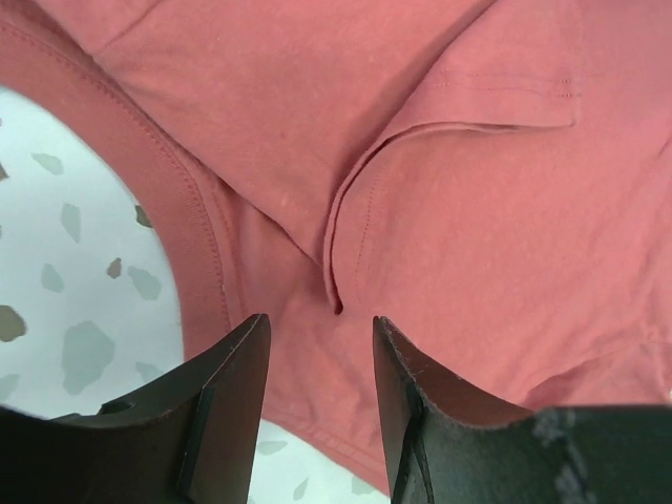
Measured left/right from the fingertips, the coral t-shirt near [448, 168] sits 6 centimeters right.
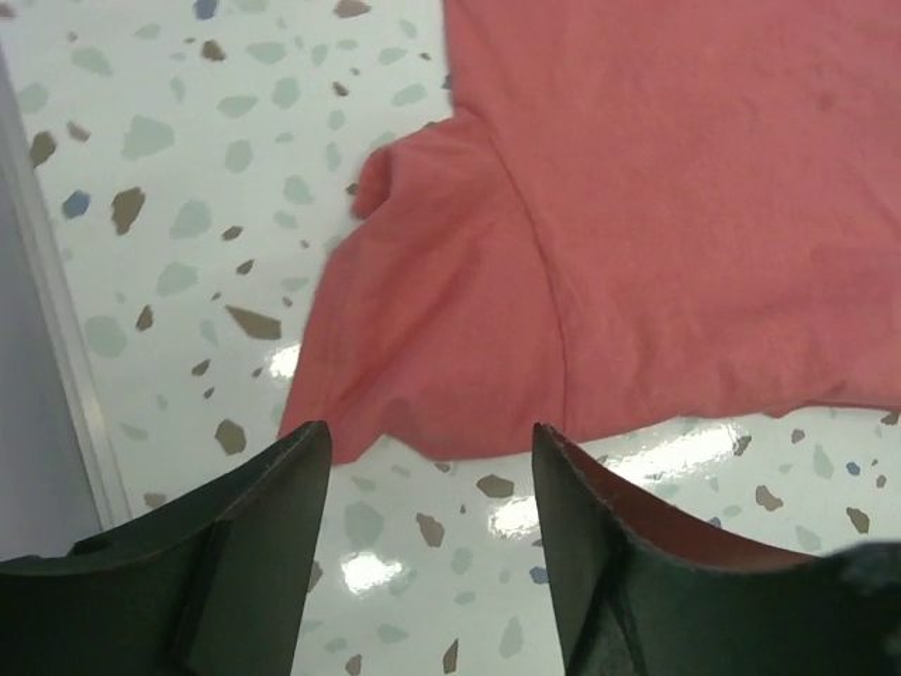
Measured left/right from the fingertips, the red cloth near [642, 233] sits 12 centimeters right.
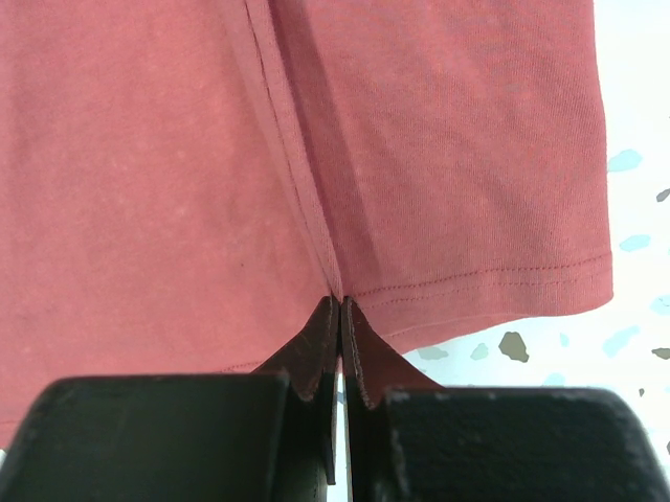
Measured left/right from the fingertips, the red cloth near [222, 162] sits 4 centimeters left.
